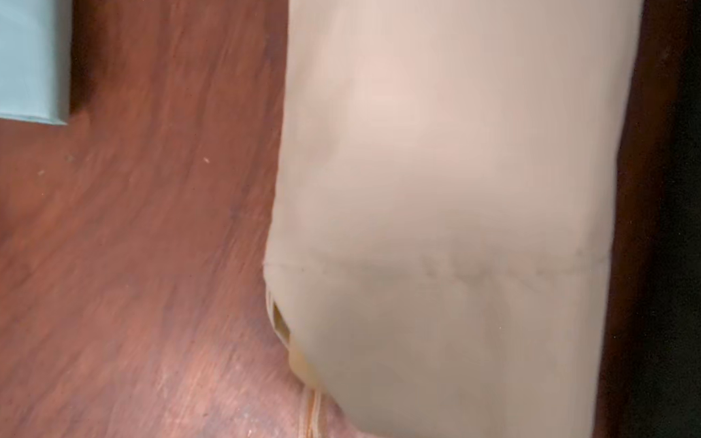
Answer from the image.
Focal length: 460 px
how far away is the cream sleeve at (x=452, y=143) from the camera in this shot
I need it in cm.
8.5 cm or so.

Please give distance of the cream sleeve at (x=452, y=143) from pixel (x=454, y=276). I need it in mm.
I'd say 23 mm.

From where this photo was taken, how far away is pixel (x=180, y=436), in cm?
It's 12.7 cm away.

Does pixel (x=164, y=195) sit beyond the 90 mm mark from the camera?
yes

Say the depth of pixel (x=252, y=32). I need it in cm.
I'd say 11.8 cm.

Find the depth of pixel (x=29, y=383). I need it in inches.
Depth: 5.0 in.

